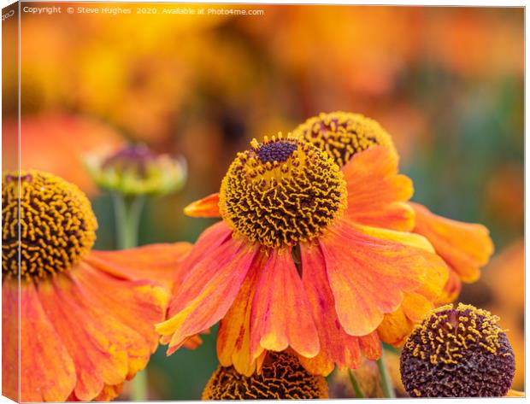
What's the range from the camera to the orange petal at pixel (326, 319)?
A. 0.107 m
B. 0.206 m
B.
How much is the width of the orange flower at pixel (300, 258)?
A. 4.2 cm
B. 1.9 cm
A.
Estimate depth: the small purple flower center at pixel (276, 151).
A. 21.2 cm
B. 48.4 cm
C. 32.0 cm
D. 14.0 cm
A.
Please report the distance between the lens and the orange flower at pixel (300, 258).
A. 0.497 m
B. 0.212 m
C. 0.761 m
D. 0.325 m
B.
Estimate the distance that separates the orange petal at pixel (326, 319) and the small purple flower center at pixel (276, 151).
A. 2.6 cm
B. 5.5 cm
A.
